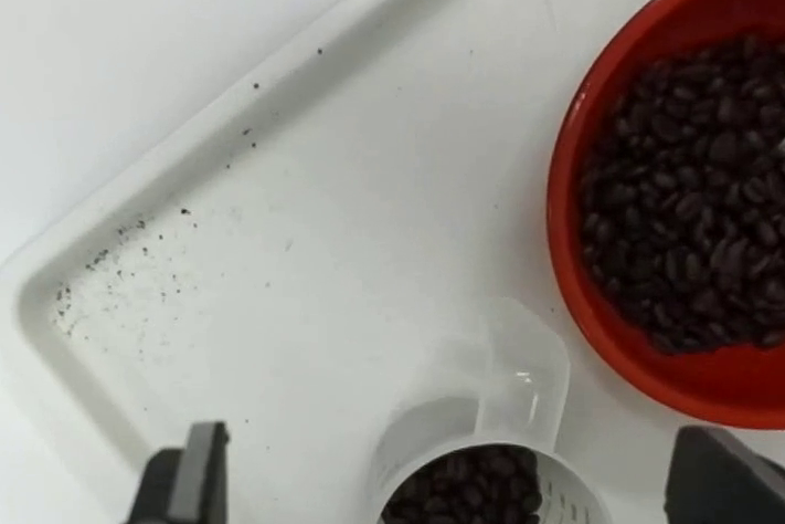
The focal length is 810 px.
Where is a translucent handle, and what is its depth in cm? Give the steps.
Pixel: (529, 366)
Edges: (519, 438), (528, 309)
Span in the image = √((528 − 519)² + (438 − 309)²) = 129 px
Physical span ≈ 5.6 cm
Distance from the camera = focal length × physical span / span in the image = 810 × 5.6 / 129 = 35.2 cm
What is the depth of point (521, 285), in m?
0.345
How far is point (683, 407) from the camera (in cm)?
29.1
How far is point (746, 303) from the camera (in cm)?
31.4
